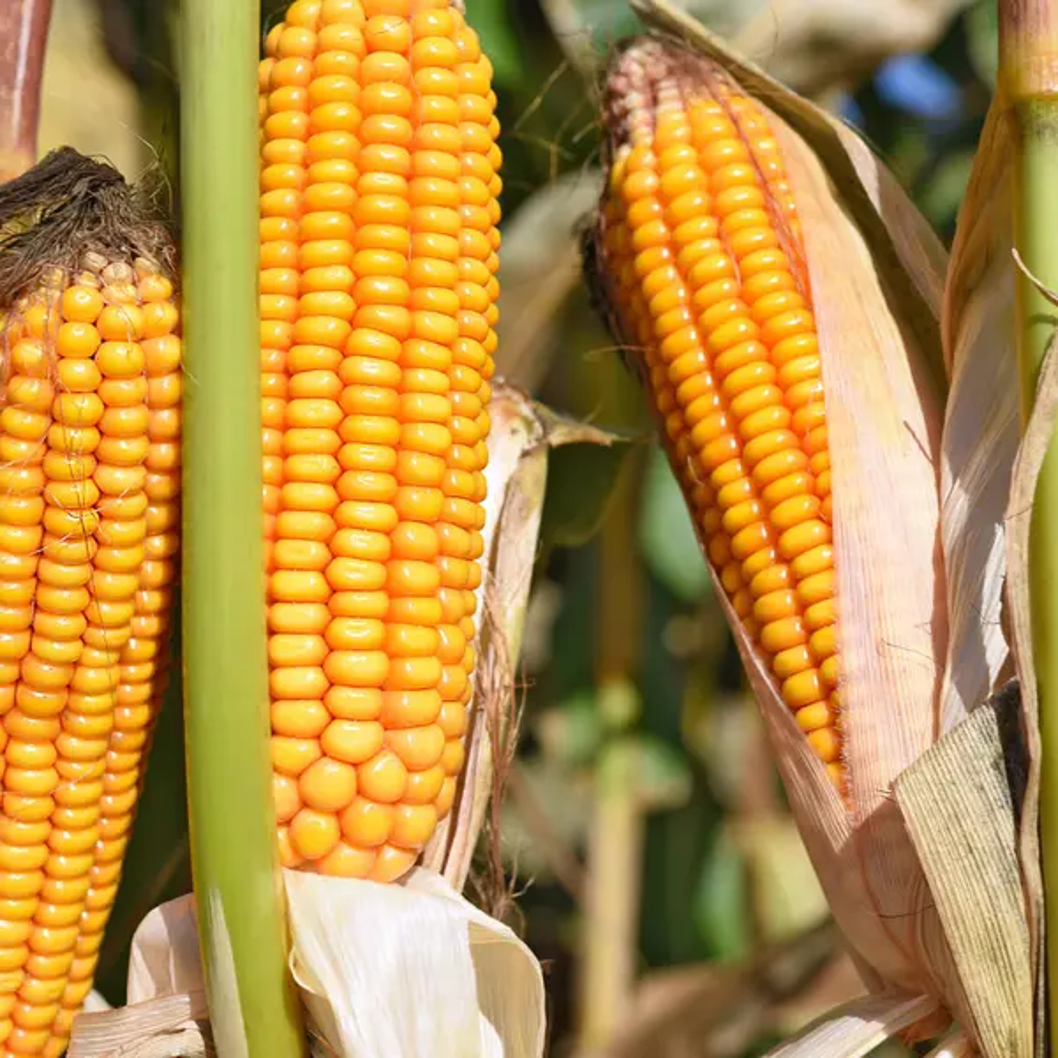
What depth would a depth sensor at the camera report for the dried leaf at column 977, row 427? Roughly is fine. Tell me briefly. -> Around 40 cm.
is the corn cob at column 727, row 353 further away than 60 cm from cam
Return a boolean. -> false
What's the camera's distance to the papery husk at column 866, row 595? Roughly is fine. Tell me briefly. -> About 39 cm.
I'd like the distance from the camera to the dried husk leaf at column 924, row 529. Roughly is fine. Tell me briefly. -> I'd say 40 cm.
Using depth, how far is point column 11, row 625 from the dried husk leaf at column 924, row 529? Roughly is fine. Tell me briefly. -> About 19 cm, straight-line.
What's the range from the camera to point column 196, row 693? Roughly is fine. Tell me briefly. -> About 34 cm.
